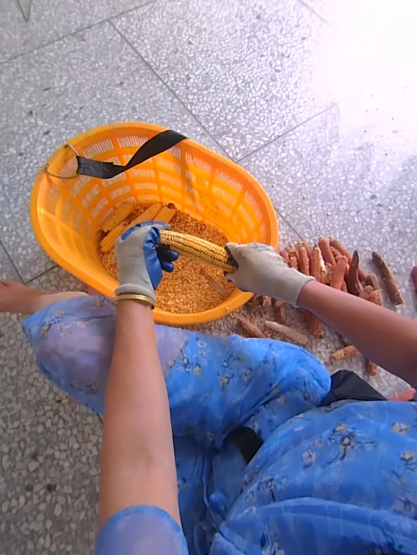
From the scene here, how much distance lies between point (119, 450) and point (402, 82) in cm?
193.0

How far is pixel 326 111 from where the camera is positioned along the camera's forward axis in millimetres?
1234

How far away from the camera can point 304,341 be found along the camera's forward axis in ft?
2.954

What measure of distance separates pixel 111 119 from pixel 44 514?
1.445m

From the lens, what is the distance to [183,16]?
1.396 meters

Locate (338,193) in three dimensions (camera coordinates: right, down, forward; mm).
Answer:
(540, -349, 1101)

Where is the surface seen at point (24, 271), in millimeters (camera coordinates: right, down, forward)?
(-662, -20, 951)

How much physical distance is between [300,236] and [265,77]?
848 mm

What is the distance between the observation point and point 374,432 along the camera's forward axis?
216 mm

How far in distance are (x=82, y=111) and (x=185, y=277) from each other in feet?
3.145

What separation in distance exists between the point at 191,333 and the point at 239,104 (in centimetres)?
120.7

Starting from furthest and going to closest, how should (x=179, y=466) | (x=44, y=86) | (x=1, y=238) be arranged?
(x=44, y=86)
(x=1, y=238)
(x=179, y=466)

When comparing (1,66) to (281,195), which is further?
(1,66)

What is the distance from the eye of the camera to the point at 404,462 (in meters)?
0.172

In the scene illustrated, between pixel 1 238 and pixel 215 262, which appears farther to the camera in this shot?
pixel 1 238

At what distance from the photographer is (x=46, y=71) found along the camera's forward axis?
1.250m

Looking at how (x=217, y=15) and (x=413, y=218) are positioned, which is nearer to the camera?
(x=413, y=218)

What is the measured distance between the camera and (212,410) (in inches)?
15.12

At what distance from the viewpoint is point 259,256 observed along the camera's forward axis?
16.17 inches

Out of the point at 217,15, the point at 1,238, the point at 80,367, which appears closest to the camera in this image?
the point at 80,367

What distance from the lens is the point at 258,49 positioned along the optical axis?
1.349 meters

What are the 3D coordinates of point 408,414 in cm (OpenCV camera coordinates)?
(16.3, 11.3, 21.6)

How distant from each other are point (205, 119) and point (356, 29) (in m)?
1.145
